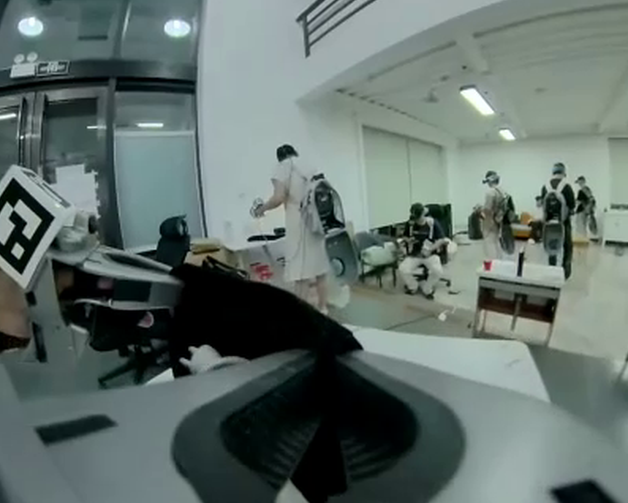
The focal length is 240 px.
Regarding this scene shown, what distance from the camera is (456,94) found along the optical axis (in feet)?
9.124

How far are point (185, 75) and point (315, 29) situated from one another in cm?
169.4

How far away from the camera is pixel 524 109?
2889 mm

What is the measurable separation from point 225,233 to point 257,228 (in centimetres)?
44.7

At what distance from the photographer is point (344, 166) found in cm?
329.4

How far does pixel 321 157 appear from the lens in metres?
3.040

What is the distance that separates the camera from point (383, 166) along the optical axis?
4004 millimetres

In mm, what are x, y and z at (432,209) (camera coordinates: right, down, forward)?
(1711, -588, 3169)

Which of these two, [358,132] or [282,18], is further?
[358,132]

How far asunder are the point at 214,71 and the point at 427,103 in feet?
10.744

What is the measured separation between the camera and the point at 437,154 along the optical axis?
5.100m

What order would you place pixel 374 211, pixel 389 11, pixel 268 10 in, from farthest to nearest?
pixel 374 211, pixel 268 10, pixel 389 11

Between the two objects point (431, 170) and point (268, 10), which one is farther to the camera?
point (431, 170)

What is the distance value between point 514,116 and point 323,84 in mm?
3859

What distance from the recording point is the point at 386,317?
206.2cm

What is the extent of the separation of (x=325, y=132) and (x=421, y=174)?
2.893 metres

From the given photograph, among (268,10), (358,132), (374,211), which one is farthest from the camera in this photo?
(374,211)

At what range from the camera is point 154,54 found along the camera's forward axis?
71.57 inches

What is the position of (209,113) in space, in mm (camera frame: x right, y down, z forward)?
(-1116, -1424, 2164)

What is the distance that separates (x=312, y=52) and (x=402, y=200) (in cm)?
314.3

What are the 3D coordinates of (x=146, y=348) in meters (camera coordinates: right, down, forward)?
(-1.107, 0.658, 1.377)

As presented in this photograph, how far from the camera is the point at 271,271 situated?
2144 millimetres

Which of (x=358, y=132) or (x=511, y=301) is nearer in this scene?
(x=511, y=301)
